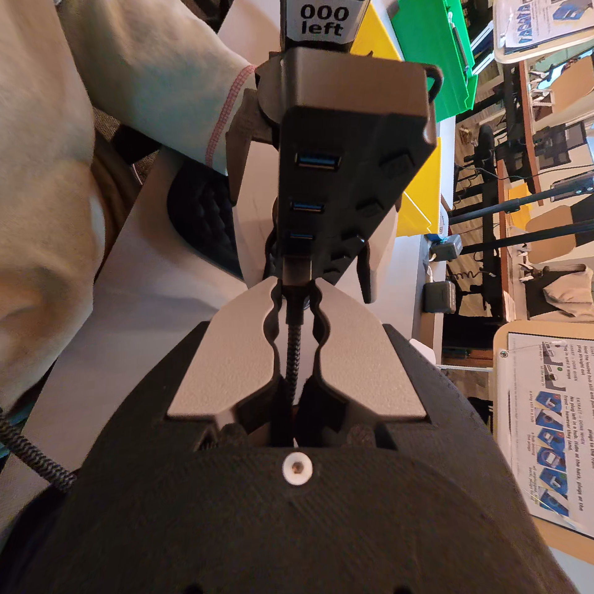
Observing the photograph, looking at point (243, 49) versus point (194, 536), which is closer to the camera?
point (194, 536)

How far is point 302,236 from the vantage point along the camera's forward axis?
116mm

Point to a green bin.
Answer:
(430, 51)

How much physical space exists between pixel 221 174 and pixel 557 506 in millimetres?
639

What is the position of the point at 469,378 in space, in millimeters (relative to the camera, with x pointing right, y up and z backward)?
(2204, -1040, -3178)

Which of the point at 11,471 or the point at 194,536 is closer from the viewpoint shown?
the point at 194,536

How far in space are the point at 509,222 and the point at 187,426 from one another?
2.298 metres

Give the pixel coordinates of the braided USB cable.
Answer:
(294, 350)

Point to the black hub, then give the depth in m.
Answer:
(350, 161), 0.077 m

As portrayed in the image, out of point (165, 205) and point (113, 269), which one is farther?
point (165, 205)

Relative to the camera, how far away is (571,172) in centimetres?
267.3

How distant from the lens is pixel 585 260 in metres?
3.537

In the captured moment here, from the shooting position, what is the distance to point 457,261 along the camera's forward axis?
3.187m

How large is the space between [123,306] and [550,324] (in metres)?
0.652

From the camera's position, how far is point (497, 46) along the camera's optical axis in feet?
2.423

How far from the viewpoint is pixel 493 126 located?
297.0 cm

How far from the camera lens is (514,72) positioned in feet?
6.820

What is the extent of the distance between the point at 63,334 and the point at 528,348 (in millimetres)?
645

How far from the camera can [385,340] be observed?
87mm

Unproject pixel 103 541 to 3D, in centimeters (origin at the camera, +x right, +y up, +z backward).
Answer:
(-3.2, -4.0, -4.1)
